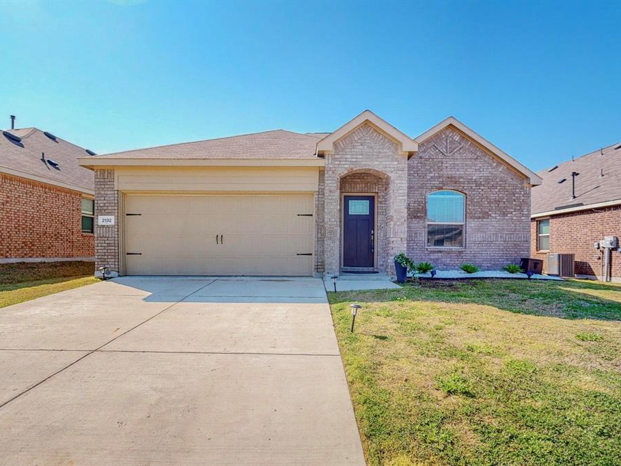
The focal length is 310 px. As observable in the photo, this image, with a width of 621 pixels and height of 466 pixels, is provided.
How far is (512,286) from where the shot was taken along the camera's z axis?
24.9ft

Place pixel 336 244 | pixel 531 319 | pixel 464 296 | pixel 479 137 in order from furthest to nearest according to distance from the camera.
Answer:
pixel 479 137, pixel 336 244, pixel 464 296, pixel 531 319

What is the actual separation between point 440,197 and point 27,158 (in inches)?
592

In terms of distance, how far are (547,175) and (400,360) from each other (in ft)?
60.0

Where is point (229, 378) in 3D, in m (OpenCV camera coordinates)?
(-0.77, 1.39, 2.97)

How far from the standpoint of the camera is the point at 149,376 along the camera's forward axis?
9.95 feet

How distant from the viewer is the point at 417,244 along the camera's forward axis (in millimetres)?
10050

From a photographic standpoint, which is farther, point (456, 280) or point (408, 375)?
point (456, 280)

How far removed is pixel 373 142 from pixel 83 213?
1258 centimetres

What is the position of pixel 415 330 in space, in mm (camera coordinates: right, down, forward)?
(1428, 1318, 4189)

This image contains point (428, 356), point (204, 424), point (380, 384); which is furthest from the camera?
point (428, 356)

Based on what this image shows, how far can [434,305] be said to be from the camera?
18.4 ft

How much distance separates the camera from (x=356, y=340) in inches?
151

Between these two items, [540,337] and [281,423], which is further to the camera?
[540,337]

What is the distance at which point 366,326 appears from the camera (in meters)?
4.39

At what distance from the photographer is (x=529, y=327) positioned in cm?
434

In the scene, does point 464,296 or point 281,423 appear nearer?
point 281,423

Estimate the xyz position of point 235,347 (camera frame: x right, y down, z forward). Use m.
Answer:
(-0.90, 1.37, 3.73)

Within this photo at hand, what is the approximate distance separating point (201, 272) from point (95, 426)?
6760mm

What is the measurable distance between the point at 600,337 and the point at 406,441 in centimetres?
352

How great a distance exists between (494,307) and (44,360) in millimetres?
6503

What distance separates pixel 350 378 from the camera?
9.64ft

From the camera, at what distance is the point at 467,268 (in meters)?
9.41
